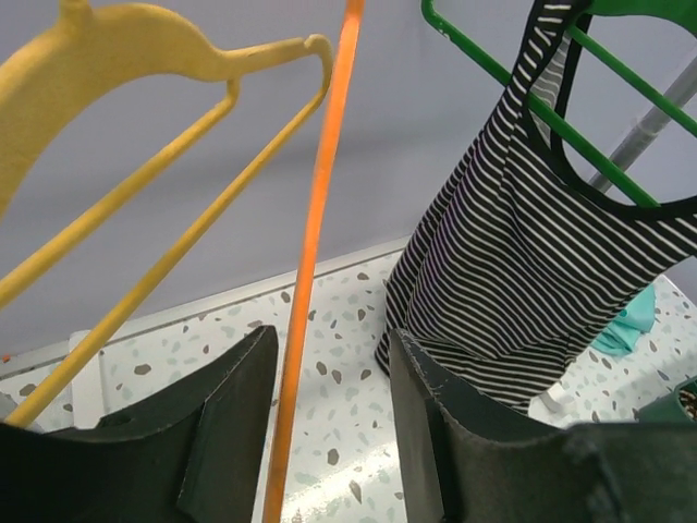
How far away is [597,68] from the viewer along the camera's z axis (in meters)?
0.64

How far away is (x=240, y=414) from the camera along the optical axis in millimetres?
98

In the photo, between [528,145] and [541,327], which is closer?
[528,145]

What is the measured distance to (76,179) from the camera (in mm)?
375

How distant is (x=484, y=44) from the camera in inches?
19.11

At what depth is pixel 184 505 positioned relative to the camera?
0.07 meters

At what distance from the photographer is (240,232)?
535 mm

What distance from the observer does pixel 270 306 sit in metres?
0.60

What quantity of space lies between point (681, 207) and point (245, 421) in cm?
37.8

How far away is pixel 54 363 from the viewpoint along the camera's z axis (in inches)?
19.60

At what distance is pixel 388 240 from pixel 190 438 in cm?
67.1

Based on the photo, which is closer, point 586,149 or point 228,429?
point 228,429

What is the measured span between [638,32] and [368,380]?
25.38 inches

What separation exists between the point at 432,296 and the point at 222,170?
0.895 ft

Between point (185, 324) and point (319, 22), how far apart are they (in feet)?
1.30

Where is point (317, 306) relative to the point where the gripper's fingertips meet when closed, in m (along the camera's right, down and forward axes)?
(-0.047, 0.036, 0.471)

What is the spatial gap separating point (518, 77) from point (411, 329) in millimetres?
308

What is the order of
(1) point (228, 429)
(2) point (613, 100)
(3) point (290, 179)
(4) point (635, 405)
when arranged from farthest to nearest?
(2) point (613, 100), (4) point (635, 405), (3) point (290, 179), (1) point (228, 429)

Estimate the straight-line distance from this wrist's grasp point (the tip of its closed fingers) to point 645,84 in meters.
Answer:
0.34

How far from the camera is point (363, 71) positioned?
0.44 meters

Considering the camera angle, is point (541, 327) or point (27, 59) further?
point (541, 327)

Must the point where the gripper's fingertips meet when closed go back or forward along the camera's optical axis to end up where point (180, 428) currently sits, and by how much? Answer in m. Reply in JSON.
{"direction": "back", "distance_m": 0.081}

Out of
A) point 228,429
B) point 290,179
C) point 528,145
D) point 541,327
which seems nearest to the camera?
point 228,429

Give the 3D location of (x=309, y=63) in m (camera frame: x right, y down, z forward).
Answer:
(-0.043, -0.190, 0.399)

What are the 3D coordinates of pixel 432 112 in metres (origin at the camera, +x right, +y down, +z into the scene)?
(0.099, -0.194, 0.539)

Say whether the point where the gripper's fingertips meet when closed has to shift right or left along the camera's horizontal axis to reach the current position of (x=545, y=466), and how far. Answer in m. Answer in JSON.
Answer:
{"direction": "right", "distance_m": 0.027}

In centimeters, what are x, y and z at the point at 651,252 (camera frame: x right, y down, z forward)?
(24.8, -1.1, 35.2)
